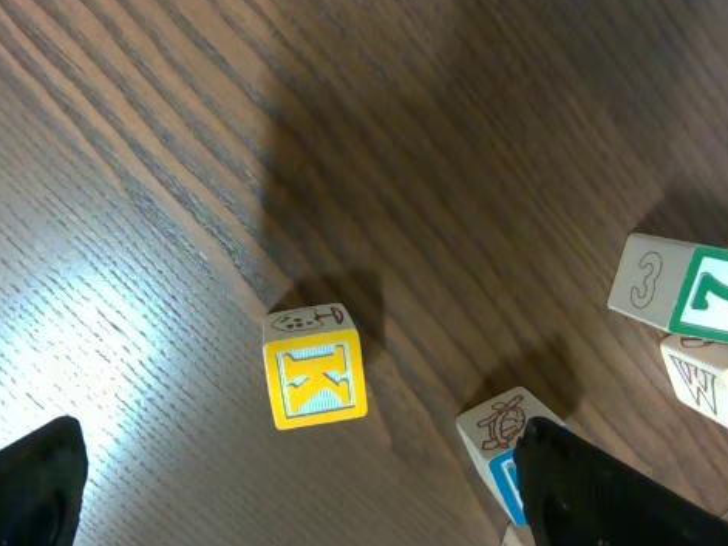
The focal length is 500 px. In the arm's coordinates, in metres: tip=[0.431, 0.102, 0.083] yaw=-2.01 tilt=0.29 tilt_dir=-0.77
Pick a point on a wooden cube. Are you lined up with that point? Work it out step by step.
Wooden cube: pixel (312, 353)
Where the gripper would land: (275, 345)
Offset right in the picture ≈ 0.011 m
Offset up in the picture ≈ -0.003 m
Picture right, in the arm's axes = (cos(yaw), sin(yaw)) = (cos(-2.01), sin(-2.01)) = (-0.425, -0.905)
Picture up, in the arm's axes = (-sin(yaw), cos(yaw)) = (0.905, -0.425)
Move = offset right * picture right + offset up * picture up = 0.011 * (-0.425, -0.905) + (-0.003) * (0.905, -0.425) = (-0.007, -0.009) m
Target = tip + move = (0.431, 0.102) + (-0.007, -0.009) = (0.424, 0.093) m
Distance to move = sqrt((-0.007)^2 + (-0.009)^2) = 0.011 m
Lined up (within 0.02 m)? 0.011 < 0.02, so yes
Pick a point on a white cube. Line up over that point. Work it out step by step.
White cube: pixel (490, 424)
Where the gripper would land: (275, 345)
Offset right in the picture ≈ 0.080 m
Offset up in the picture ≈ -0.038 m
Picture right, in the arm's axes = (cos(yaw), sin(yaw)) = (cos(-2.01), sin(-2.01)) = (-0.425, -0.905)
Picture up, in the arm's axes = (-sin(yaw), cos(yaw)) = (0.905, -0.425)
Move = offset right * picture right + offset up * picture up = 0.080 * (-0.425, -0.905) + (-0.038) * (0.905, -0.425) = (-0.068, -0.056) m
Target = tip + move = (0.431, 0.102) + (-0.068, -0.056) = (0.363, 0.046) m
Distance to move = sqrt((-0.068)^2 + (-0.056)^2) = 0.088 m
Lined up before the move (within 0.02 m)? 0.088 >= 0.02, so no
